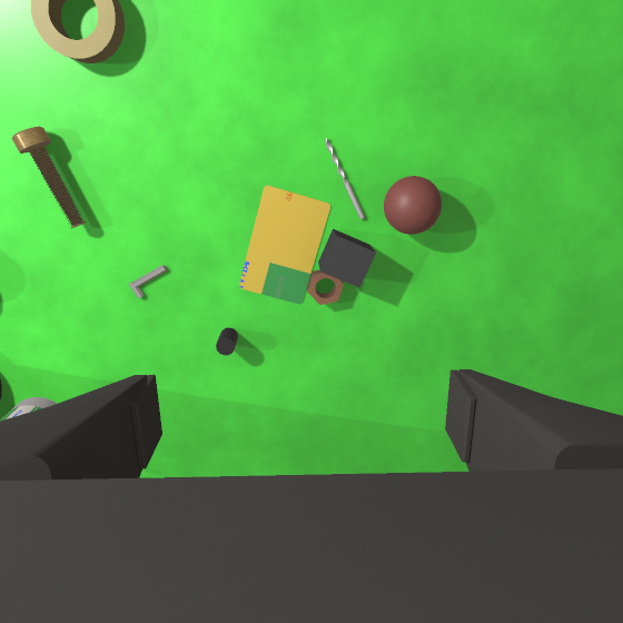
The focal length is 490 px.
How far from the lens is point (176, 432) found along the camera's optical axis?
1.457 ft

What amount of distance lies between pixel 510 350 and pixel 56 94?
41.4 centimetres

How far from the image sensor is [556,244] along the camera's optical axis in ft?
1.321

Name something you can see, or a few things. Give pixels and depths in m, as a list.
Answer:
- card (284, 244): 0.394 m
- hex key (145, 279): 0.395 m
- bolt (45, 164): 0.354 m
- ball (413, 205): 0.347 m
- block (346, 258): 0.365 m
- nut (327, 296): 0.400 m

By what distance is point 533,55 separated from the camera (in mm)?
358

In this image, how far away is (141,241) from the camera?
0.390 metres

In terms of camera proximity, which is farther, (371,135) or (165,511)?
(371,135)

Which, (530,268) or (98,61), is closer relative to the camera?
(98,61)

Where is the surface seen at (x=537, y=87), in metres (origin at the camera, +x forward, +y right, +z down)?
(0.365, 0.168, -0.167)

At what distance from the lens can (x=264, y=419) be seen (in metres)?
0.444

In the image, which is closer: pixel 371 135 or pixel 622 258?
pixel 371 135

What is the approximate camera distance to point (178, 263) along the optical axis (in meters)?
0.396

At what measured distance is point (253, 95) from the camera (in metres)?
0.360

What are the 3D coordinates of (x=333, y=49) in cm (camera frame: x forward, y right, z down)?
(35.2, 1.6, -18.8)

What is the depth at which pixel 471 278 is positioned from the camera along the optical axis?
40.9 centimetres

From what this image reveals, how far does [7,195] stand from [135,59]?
0.143m

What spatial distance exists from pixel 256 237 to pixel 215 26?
151 mm

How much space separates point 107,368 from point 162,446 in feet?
0.289
